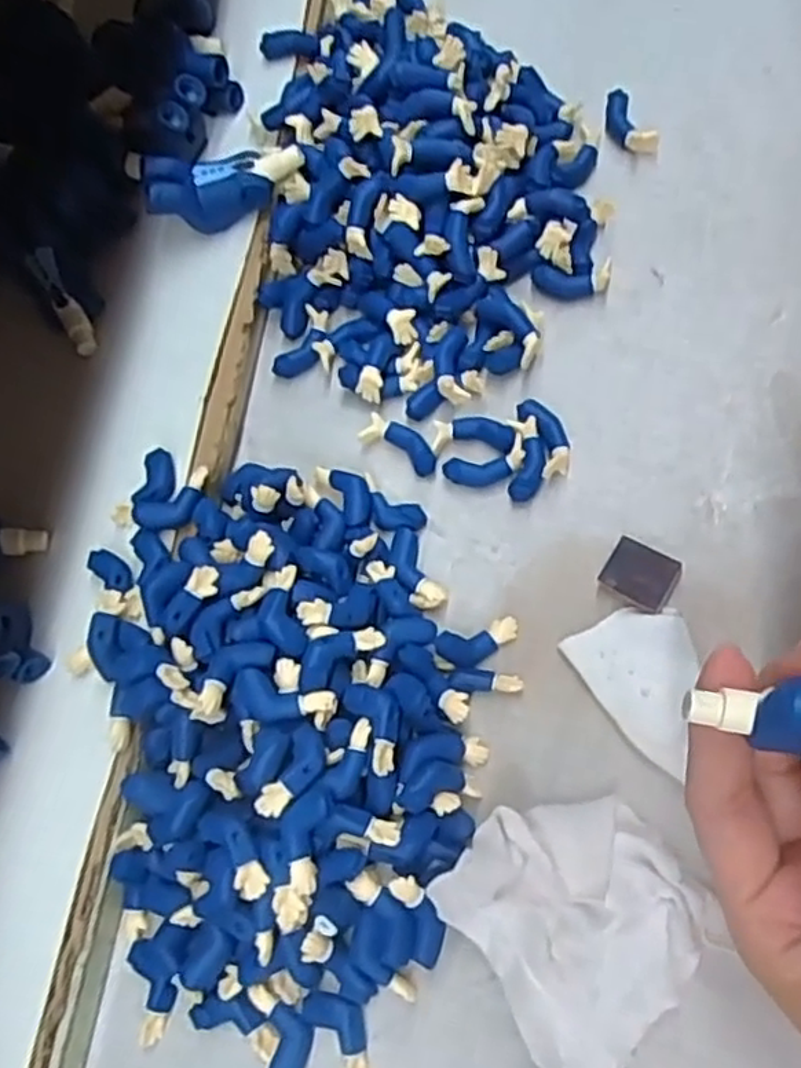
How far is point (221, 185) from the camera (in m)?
0.294
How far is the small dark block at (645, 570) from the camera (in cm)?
26.9
